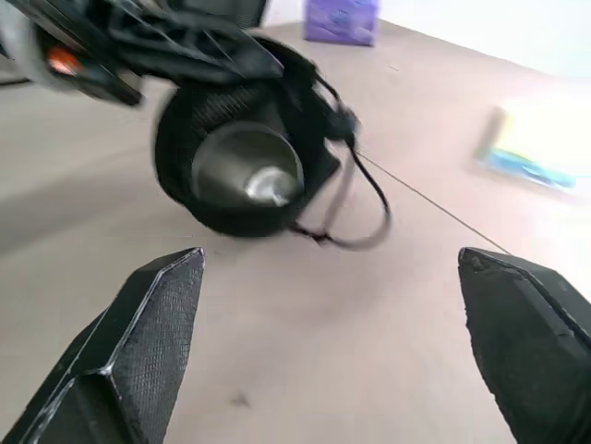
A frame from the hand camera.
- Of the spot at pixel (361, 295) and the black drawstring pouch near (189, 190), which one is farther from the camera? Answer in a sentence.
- Between the black drawstring pouch near (189, 190) and the spot at pixel (361, 295), the one lying at greater depth is the spot at pixel (361, 295).
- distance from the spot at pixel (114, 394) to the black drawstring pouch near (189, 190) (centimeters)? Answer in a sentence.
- As the crow flies, the spot at pixel (114, 394) to the black drawstring pouch near (189, 190) is 15.3 cm.
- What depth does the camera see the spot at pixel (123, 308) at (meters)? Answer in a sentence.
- The spot at pixel (123, 308) has a depth from the camera of 0.066 m.
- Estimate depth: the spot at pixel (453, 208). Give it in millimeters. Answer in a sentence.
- The distance from the camera to the spot at pixel (453, 208) is 303 mm.
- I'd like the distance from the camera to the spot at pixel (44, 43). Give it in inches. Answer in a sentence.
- The camera sees the spot at pixel (44, 43) at a depth of 6.3 in.
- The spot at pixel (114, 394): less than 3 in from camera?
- yes
